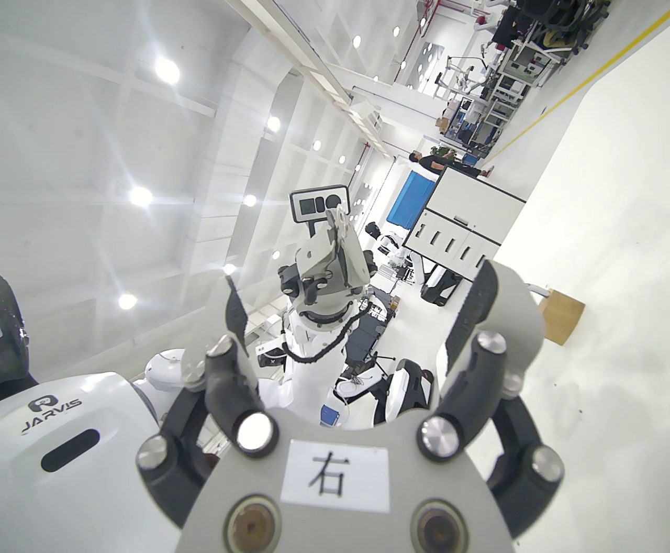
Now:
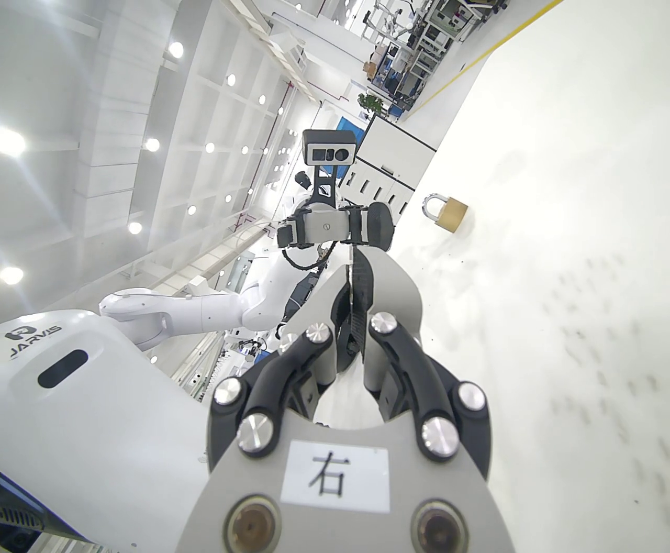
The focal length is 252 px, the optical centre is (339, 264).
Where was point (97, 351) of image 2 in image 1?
[110, 433]
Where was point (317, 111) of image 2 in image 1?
[391, 165]
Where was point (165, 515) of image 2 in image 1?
out of view
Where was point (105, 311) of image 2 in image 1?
[149, 375]
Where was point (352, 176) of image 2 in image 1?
[421, 228]
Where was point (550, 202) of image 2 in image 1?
out of view
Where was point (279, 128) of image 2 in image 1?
[355, 182]
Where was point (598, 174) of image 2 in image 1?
out of view
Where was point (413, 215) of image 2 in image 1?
hidden
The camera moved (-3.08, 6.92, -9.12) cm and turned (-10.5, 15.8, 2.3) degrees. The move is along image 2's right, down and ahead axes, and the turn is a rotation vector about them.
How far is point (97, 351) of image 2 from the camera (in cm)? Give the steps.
Same point in image 1: (110, 433)
Lens distortion: too large to triangulate
Depth ~ 35.3 cm
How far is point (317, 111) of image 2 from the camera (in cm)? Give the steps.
Same point in image 1: (391, 165)
Lens distortion: small
With the camera's turn undone = (391, 165) rotated by (10.5, -15.8, -2.3) degrees = (317, 108)
Disparity in y = 108 - 111 = -3 px, too small to triangulate
Depth ~ 592.7 cm
